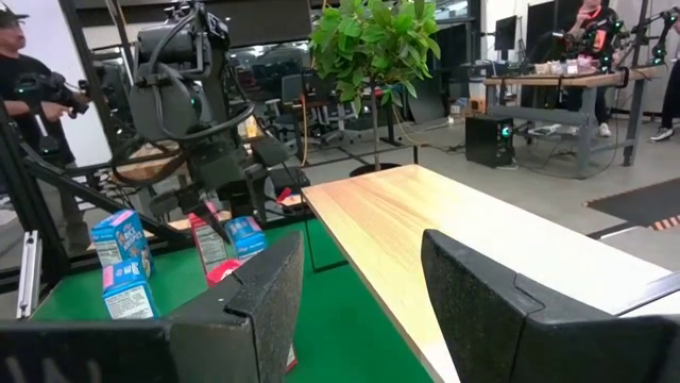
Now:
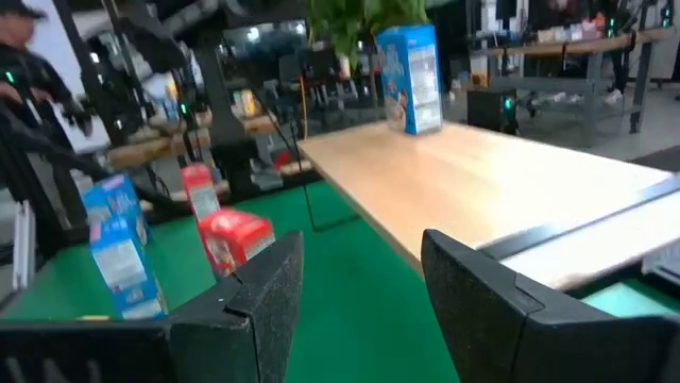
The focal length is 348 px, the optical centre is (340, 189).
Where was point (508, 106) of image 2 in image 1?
[505, 134]
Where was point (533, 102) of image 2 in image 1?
[530, 131]
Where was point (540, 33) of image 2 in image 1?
[537, 65]
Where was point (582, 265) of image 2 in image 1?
hidden
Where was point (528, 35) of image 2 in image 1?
[526, 66]
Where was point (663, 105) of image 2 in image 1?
[655, 139]
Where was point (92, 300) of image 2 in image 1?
hidden
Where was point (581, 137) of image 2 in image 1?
[576, 167]
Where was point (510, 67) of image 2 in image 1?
[508, 95]
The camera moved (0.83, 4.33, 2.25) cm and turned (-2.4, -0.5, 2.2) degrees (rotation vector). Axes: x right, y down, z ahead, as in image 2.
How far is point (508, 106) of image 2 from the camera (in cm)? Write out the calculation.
Match in image 1: (505, 134)
Lens distortion: small
Corrected for the turn = (505, 134) rotated by (2.4, 0.5, -2.2) degrees = (508, 112)
Parallax in y = 112 - 106 = 6 px, too small to triangulate
Depth ≈ 266.9 cm
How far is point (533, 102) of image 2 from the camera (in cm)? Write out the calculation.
Match in image 1: (530, 131)
Lens distortion: small
Corrected for the turn = (530, 131) rotated by (2.4, 0.5, -2.2) degrees = (533, 108)
Parallax in y = 108 - 102 = 6 px, too small to triangulate
Depth ≈ 271.3 cm
